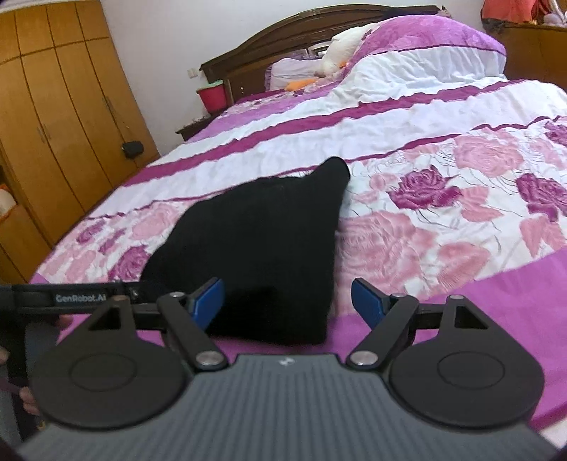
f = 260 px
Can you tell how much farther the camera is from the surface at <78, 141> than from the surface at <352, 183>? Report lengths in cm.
The gap is 131.5cm.
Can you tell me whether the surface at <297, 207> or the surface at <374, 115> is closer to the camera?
Going with the surface at <297, 207>.
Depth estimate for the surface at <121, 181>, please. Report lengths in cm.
That's 214.4cm.
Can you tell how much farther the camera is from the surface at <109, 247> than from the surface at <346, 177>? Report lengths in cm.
It's 14.2cm deeper.
